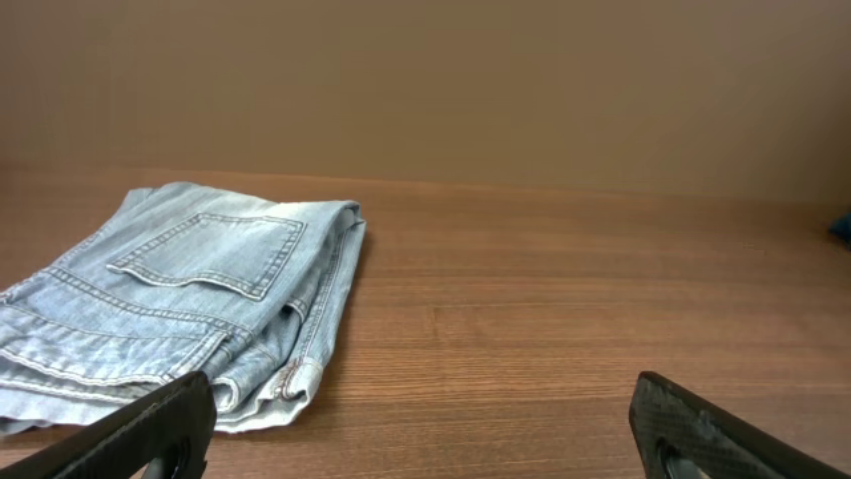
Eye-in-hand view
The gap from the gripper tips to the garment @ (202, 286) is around 12 in.
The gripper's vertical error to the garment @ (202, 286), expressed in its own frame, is 4 in down.
